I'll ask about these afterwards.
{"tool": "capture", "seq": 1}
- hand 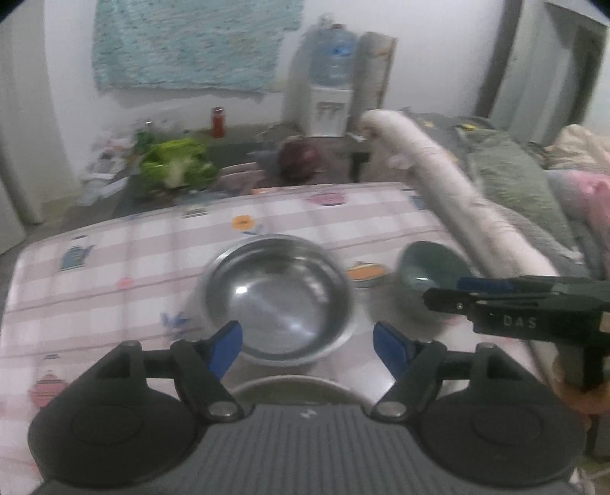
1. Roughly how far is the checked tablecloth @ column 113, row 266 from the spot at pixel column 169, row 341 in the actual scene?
About 6 inches, straight-line.
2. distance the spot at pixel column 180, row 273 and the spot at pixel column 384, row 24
Estimated: 83 inches.
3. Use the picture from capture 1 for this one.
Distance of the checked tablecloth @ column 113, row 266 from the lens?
It's roughly 14 inches from the lens.
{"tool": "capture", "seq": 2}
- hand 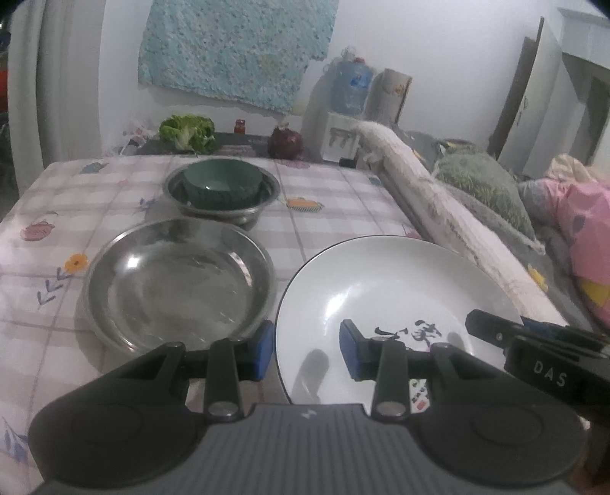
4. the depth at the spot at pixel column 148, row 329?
Looks like 9 inches.
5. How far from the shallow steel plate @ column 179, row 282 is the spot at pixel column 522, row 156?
About 123 inches apart.
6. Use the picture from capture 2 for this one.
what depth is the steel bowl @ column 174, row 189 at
It's about 14 inches away.
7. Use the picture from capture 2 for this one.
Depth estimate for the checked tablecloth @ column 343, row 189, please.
Roughly 22 inches.
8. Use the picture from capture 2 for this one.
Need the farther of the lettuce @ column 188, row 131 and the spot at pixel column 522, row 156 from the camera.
My answer is the spot at pixel column 522, row 156.
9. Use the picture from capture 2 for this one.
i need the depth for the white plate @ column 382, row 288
About 8 inches from the camera.
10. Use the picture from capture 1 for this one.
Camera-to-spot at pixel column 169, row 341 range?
Roughly 11 inches from the viewpoint.
